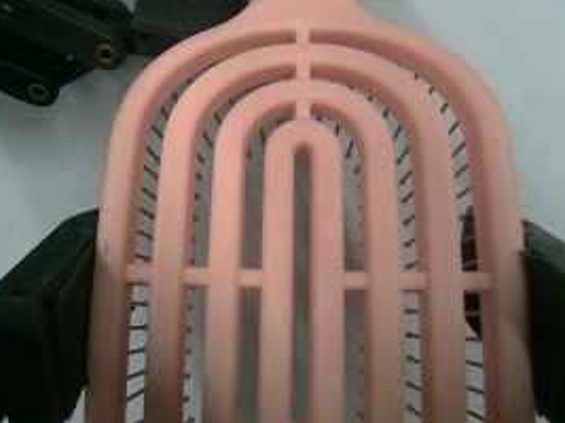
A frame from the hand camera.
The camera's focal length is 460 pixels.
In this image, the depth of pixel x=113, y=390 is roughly 0.071m.
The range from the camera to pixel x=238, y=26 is 0.086m.
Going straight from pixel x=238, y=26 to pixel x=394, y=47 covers 0.029m.
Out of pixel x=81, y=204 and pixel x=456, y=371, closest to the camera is pixel x=456, y=371.
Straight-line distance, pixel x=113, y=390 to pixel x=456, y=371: 0.053m.
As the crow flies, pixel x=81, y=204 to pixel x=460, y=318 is 0.111m.
